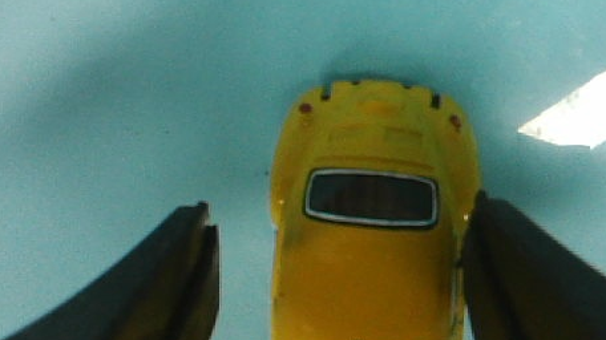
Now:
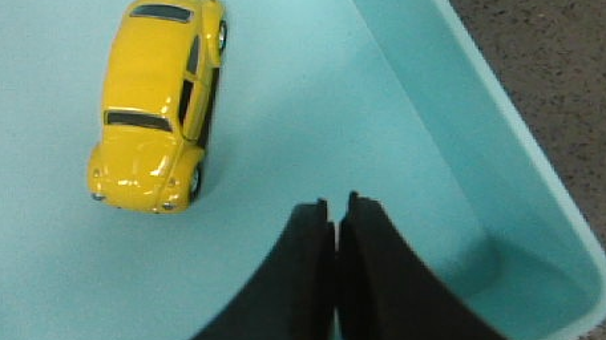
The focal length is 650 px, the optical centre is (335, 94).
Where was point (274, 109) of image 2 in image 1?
hidden
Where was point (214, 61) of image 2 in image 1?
hidden
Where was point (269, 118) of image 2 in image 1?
hidden
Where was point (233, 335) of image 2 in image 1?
on the gripper
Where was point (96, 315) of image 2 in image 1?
out of view
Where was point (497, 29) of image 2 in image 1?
out of view
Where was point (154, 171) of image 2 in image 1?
out of view
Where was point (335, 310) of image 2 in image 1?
on the gripper
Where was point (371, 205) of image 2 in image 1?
on the gripper
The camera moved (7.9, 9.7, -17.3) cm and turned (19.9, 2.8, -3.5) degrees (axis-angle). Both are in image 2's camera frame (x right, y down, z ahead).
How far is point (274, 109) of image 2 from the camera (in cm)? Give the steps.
In image 1: hidden, so can't triangulate
Depth ≈ 30.6 cm
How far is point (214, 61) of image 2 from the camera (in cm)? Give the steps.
In image 1: hidden, so can't triangulate
Depth ≈ 30.1 cm
